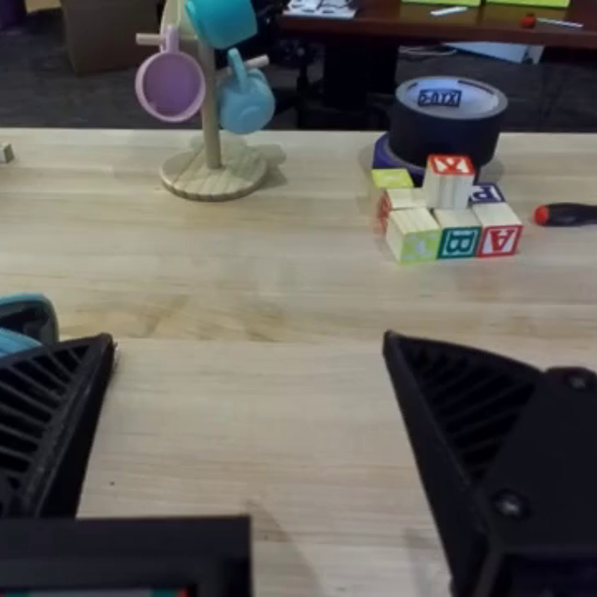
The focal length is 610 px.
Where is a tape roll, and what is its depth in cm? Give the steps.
Location: (450, 108)
Opposite edges: (392, 117), (499, 125)
Span in pixels = sqrt((499 - 392)^2 + (125 - 117)^2) = 107 px
Real span: about 8.7 cm
Distance = focal length * real span / span in pixels = 610 * 8.7 / 107 = 49.6 cm
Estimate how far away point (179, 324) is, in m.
0.42
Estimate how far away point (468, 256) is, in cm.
46.5
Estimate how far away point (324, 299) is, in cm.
43.3
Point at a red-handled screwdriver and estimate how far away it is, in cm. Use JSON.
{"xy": [556, 214], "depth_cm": 48.8}
